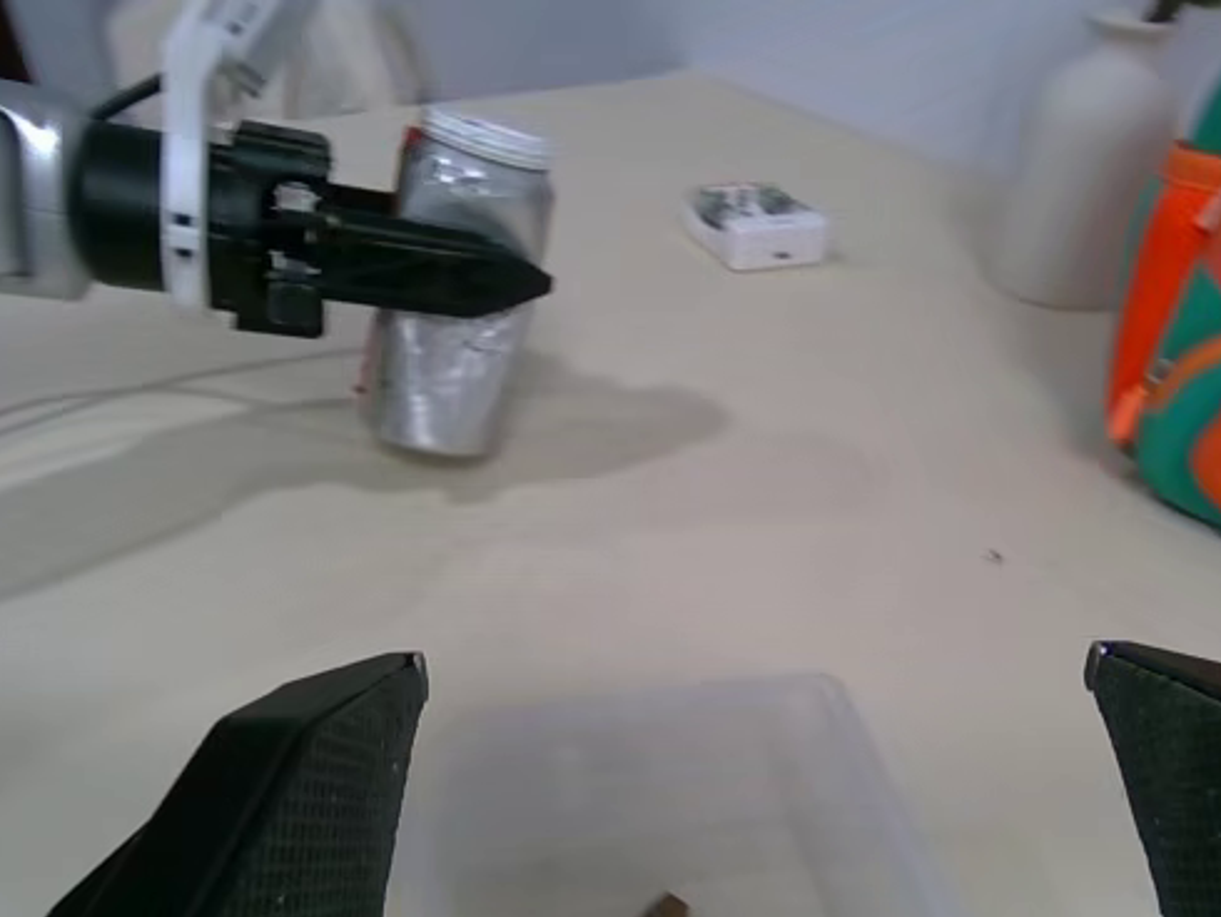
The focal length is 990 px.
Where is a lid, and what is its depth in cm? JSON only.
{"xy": [487, 138], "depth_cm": 31.8}
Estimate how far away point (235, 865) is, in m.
0.064
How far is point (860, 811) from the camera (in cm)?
26.5
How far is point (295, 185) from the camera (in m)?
0.295
